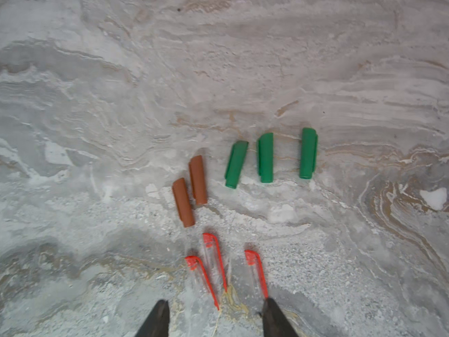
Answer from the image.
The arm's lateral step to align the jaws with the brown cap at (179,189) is 0.03 meters to the left.
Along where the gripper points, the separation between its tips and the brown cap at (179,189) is 0.12 meters.
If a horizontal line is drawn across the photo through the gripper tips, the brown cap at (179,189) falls above it.
